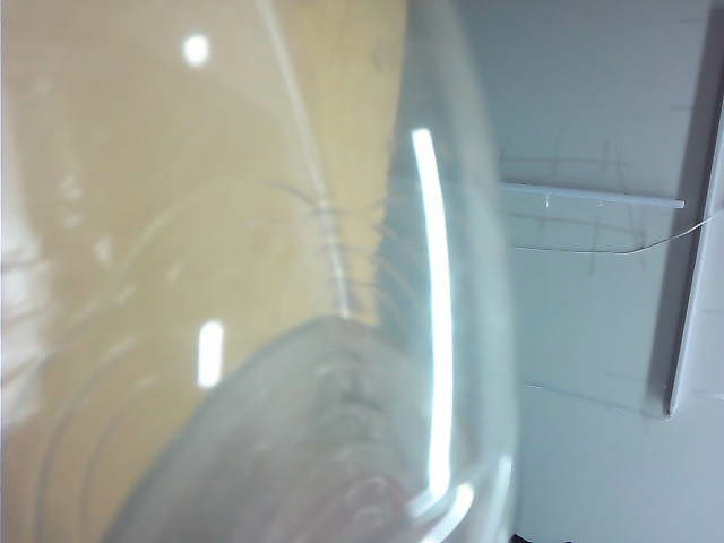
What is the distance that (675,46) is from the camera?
1.472 m

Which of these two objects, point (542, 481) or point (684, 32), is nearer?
point (684, 32)

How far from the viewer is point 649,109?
60.11 inches

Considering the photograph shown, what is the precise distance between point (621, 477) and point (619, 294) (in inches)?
23.16

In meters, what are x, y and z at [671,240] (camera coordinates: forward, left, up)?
(1.541, -0.903, 0.088)

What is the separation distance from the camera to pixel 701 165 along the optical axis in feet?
4.928

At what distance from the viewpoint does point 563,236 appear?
162.9 centimetres

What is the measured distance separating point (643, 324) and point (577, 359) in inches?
8.70

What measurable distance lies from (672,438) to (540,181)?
0.895m

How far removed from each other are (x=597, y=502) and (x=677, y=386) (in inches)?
17.91

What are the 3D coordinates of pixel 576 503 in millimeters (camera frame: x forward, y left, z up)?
(1683, -676, -762)

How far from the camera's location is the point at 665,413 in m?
1.597

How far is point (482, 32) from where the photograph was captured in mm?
1636

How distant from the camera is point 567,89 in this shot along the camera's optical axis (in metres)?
1.588

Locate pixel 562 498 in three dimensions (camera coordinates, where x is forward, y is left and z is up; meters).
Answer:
(1.689, -0.634, -0.746)

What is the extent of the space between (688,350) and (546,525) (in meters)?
0.726

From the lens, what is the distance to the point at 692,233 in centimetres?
152.1

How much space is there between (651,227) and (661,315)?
0.267 m

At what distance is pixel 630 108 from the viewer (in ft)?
5.063
